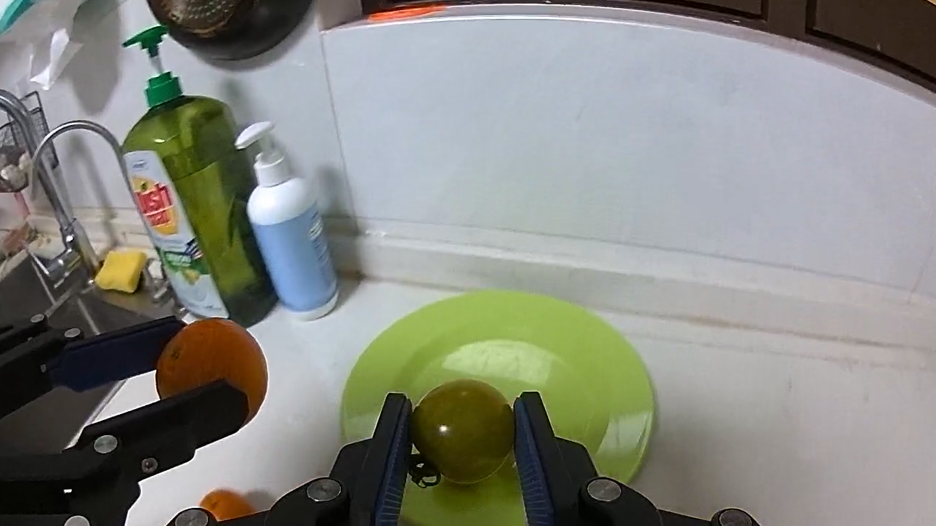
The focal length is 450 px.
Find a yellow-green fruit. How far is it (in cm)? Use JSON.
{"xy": [461, 426], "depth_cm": 10.9}
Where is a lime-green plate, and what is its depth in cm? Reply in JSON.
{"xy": [510, 341], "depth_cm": 36.4}
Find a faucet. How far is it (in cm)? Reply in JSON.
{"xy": [78, 252], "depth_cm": 50.5}
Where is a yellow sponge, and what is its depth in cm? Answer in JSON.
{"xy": [118, 272], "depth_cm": 50.0}
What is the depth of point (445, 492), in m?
0.256
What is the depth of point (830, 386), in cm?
28.6
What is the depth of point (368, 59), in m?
0.329
